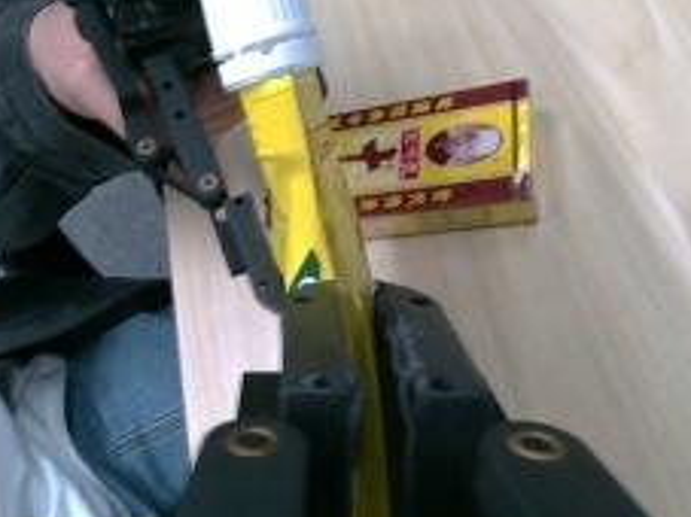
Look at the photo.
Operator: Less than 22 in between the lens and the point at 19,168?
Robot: yes
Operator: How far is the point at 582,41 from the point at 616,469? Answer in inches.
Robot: 7.7 in
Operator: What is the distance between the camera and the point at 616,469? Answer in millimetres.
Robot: 239 mm
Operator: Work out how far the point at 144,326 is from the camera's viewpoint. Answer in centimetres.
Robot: 46.0 cm
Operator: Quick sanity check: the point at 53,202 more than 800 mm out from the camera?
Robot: no
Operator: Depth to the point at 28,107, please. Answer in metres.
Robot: 0.318 m
